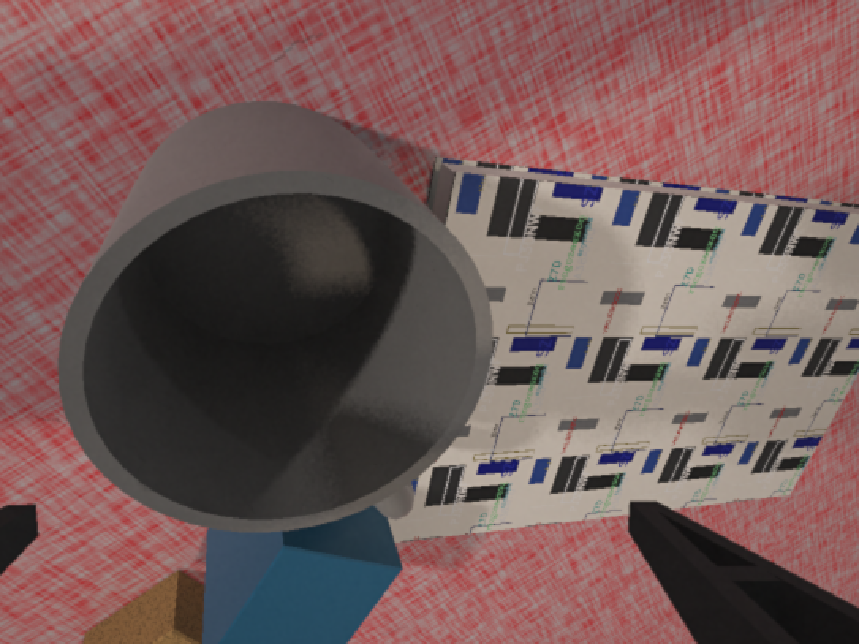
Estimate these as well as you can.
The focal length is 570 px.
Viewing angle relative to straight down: 35 deg
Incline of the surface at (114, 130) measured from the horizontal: 0 deg
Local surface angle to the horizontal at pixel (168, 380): 90 deg
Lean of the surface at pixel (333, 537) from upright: 0 deg
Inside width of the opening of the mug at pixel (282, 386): 74 mm
